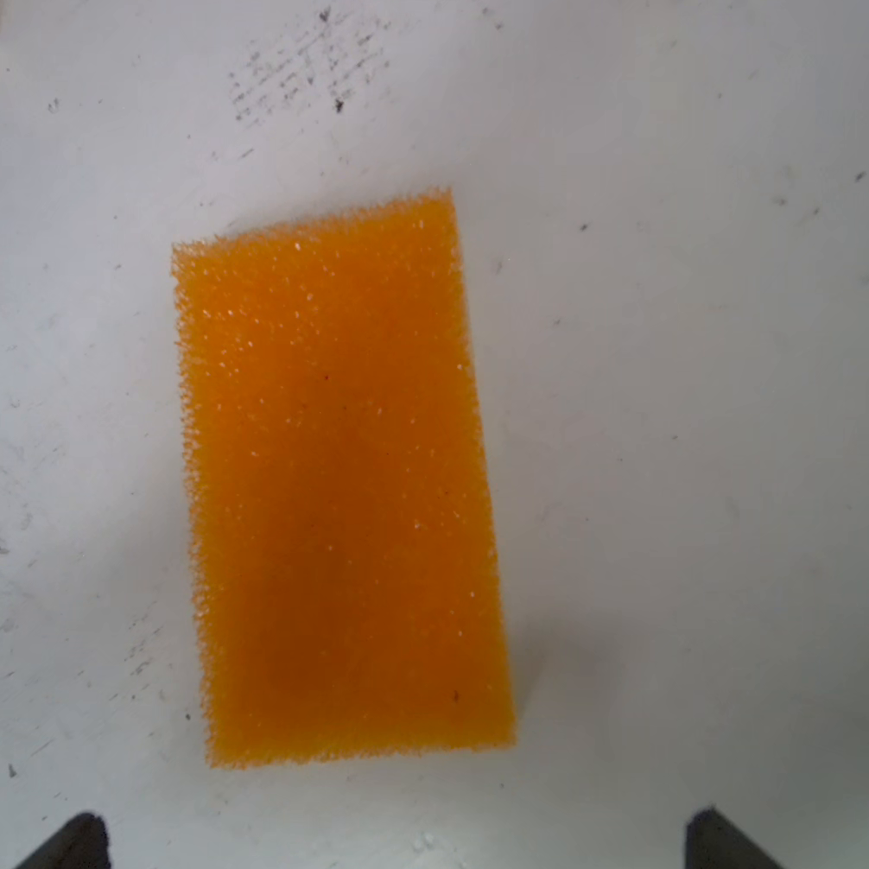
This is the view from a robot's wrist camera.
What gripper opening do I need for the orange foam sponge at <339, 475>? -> 0.07m.
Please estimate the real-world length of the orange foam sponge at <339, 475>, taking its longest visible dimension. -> 0.11m.
